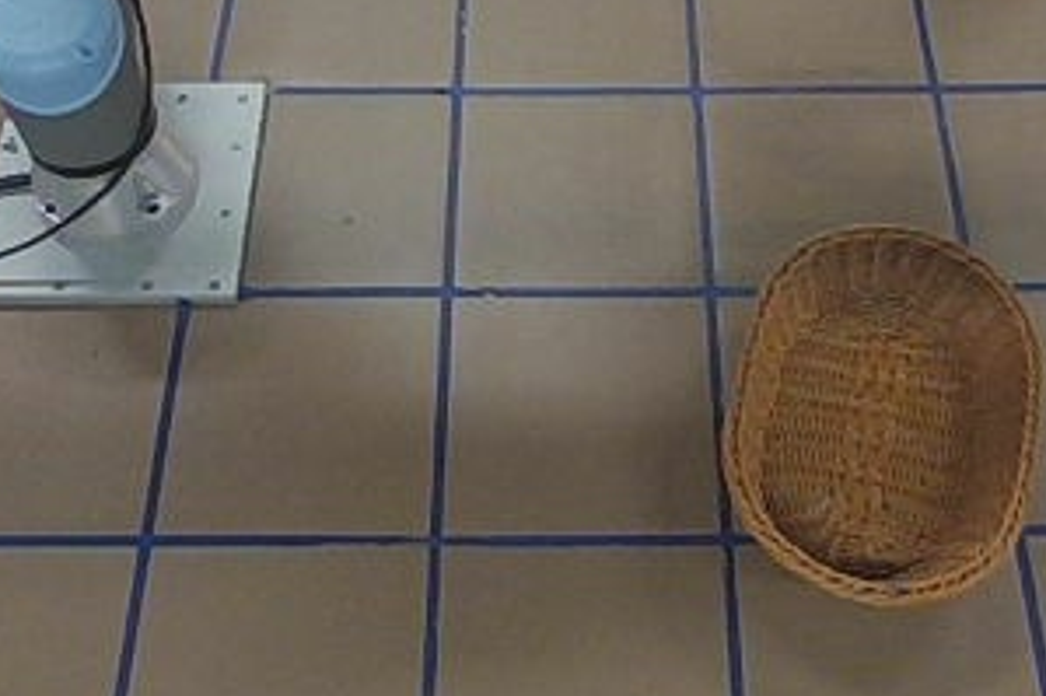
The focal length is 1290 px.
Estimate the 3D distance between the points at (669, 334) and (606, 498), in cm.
16.9
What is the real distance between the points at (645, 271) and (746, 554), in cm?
28.7
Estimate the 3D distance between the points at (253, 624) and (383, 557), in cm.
11.4
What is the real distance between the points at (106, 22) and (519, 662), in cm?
60.8
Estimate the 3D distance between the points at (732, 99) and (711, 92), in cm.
2.2
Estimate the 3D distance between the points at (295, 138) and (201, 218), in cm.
13.0
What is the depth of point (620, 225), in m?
1.219
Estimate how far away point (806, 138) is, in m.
1.268
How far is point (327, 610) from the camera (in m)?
1.035
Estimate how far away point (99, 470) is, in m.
1.095
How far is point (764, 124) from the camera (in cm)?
127.5
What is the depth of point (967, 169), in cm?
124.6
